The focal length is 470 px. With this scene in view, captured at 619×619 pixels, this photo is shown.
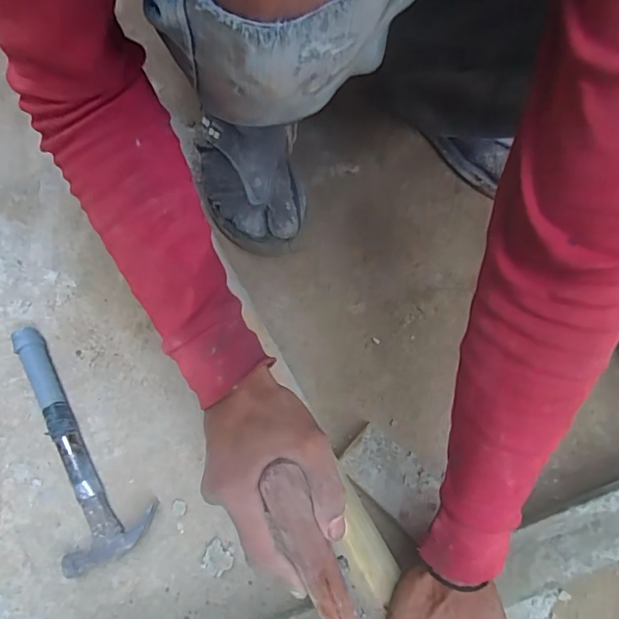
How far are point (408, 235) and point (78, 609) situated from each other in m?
0.56

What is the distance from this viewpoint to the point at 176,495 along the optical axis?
0.48 m

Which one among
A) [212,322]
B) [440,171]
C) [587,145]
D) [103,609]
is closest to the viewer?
[587,145]

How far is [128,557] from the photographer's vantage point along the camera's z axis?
1.480 feet

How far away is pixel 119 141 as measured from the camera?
1.031ft

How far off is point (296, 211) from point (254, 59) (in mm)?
345

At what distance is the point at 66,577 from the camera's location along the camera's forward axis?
17.32 inches

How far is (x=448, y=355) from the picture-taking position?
22.09 inches

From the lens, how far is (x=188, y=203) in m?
0.33

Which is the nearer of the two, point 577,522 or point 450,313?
point 577,522

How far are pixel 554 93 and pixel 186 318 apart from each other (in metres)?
0.24

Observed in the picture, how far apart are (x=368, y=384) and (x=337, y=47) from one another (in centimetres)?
37.4

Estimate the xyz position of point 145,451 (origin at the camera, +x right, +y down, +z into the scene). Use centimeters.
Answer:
(-18.5, 16.1, 49.8)

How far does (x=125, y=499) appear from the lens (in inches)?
18.64

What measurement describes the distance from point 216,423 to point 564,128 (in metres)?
0.25

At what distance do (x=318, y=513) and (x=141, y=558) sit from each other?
0.935 feet

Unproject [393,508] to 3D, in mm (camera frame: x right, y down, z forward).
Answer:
(83, 206, 466)

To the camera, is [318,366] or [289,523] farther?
[318,366]

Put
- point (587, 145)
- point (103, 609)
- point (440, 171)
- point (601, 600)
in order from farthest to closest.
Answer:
point (440, 171)
point (601, 600)
point (103, 609)
point (587, 145)

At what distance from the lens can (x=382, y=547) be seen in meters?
0.41

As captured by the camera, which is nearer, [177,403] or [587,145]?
[587,145]

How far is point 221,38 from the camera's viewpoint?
9.08 inches

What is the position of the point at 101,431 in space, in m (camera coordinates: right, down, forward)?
(-0.236, 0.140, 0.500)
